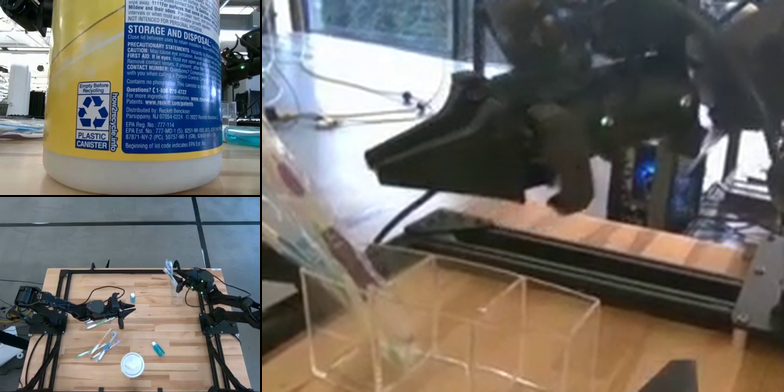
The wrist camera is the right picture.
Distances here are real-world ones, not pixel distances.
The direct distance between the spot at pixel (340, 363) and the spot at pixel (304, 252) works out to 9.3 cm.
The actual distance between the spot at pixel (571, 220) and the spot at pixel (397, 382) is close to 31.9 cm.
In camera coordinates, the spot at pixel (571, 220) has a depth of 74.8 cm.
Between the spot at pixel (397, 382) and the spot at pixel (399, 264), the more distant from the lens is the spot at pixel (399, 264).
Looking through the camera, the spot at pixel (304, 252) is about 44.5 cm away.
